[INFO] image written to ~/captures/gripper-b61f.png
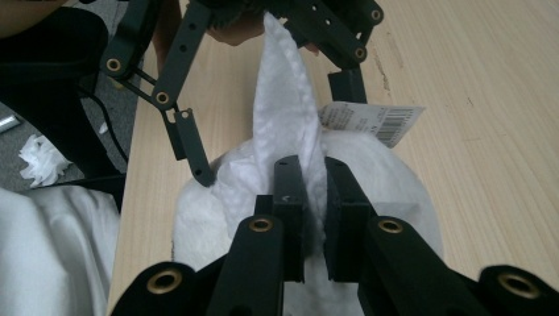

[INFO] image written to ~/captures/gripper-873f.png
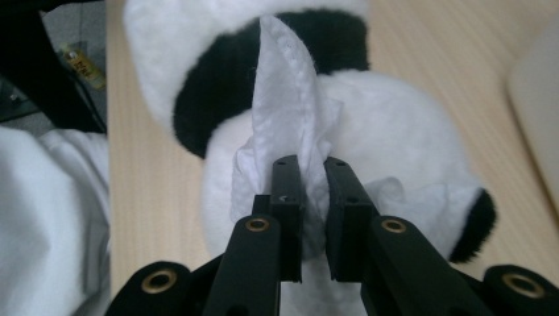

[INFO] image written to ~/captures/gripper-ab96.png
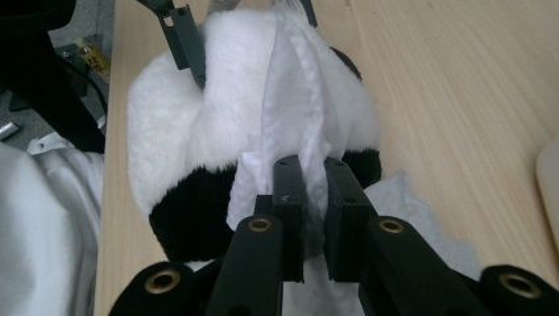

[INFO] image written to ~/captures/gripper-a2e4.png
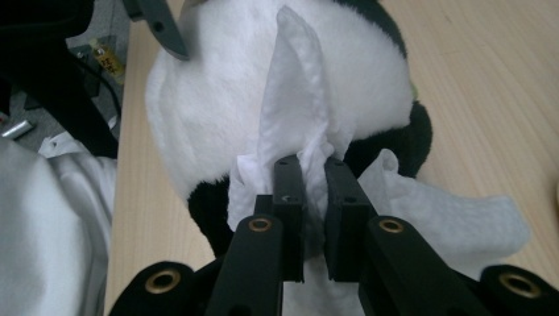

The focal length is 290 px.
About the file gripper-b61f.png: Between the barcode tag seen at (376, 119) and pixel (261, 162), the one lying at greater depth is the barcode tag seen at (376, 119).
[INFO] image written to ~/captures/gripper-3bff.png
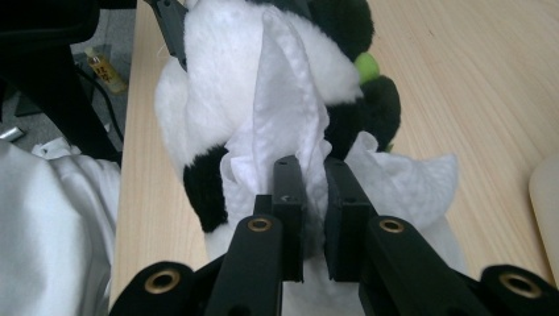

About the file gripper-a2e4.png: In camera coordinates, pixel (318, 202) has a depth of 88 mm.
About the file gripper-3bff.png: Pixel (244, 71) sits 125 mm from the camera.
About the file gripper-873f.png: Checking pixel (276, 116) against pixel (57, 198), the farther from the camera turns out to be pixel (57, 198).
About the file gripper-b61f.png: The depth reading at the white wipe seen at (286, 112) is 106 mm.
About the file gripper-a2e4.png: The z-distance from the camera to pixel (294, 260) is 75 mm.
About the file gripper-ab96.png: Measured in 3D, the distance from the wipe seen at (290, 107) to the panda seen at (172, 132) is 79 mm.
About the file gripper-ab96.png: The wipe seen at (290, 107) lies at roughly 97 mm from the camera.
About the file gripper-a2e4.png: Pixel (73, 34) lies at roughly 305 mm from the camera.
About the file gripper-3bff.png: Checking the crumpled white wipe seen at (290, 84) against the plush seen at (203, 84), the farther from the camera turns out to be the plush.
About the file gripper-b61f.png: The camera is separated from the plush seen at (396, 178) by 111 mm.
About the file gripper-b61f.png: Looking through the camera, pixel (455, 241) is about 231 mm away.
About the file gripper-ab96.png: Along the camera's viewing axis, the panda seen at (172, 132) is 149 mm out.
